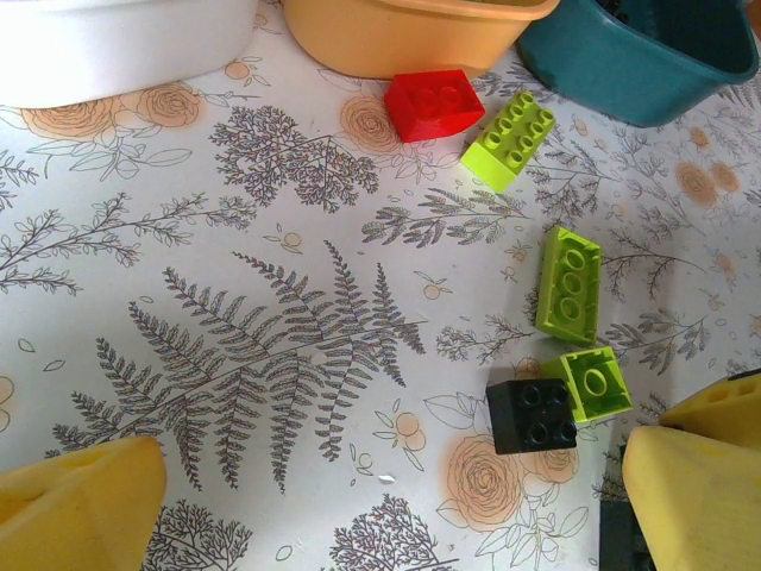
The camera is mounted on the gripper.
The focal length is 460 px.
In the camera view, which way is the lime oblong brick at (x=497, y=155) from the orange tub at (x=365, y=38): left or right?
=> Right
Relative to the gripper, is the lime square brick at (x=590, y=371) positioned on the left or the right in this image?
=> Right
On screen, must the lime square brick at (x=590, y=371) move down or up to reach the lime oblong brick at (x=497, y=155)?
=> Up
